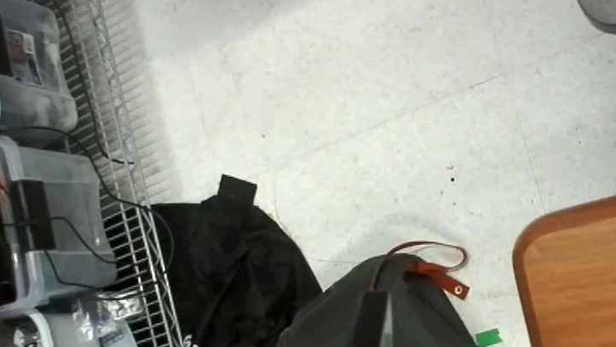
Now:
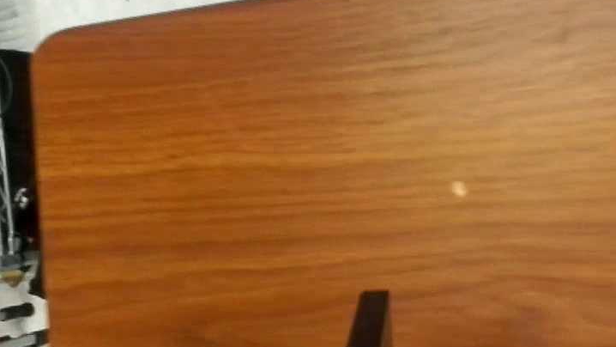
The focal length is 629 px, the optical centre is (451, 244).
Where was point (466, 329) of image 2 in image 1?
out of view
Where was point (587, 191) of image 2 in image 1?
out of view
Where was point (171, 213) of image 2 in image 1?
out of view
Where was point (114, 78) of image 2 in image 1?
out of view
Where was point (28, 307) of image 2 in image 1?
out of view
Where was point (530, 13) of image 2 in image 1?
out of view
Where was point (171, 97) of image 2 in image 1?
out of view
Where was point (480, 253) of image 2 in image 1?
out of view
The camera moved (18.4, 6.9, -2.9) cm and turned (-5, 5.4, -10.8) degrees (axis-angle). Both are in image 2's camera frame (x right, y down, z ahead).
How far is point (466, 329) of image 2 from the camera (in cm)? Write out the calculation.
Match in image 1: out of view, so can't triangulate
Estimated depth ≈ 23.1 cm
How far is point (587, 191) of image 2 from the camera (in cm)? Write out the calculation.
Match in image 1: out of view, so can't triangulate
Estimated depth ≈ 21.5 cm
